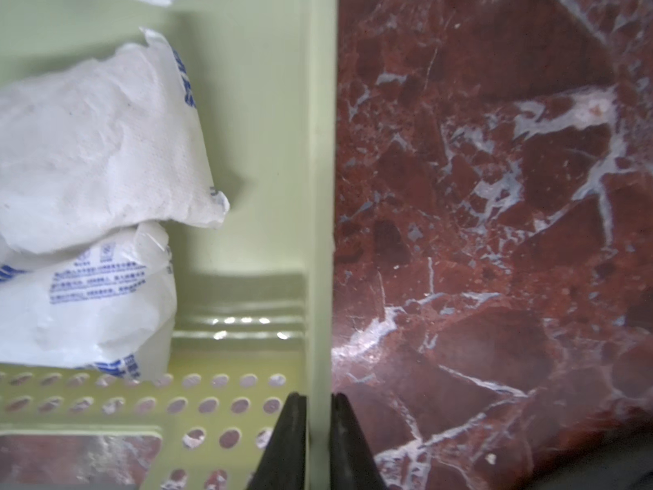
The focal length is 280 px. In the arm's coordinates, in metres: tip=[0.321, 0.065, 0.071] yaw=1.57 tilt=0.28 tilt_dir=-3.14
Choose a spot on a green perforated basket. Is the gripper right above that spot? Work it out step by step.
Green perforated basket: at (257, 50)
Going straight down, the gripper lands at: (317, 404)
Error right in the image ≈ -0.029 m
Error up in the image ≈ 0.130 m
Image right, in the arm's axes = (cos(yaw), sin(yaw)) = (cos(1.57), sin(1.57)) = (0.001, 1.000)
Image up, in the arm's axes = (-sin(yaw), cos(yaw)) = (-1.000, 0.001)
Move = error right × image right + error up × image up = -0.029 × (0.001, 1.000) + 0.130 × (-1.000, 0.001) = (-0.130, -0.029) m
Goal = tip + move = (0.321, 0.065) + (-0.130, -0.029) = (0.191, 0.036) m
Length of the move = √((-0.130)² + (-0.029)²) = 0.133 m
Lined up (within 0.02 m)? 0.133 ≥ 0.02, so no
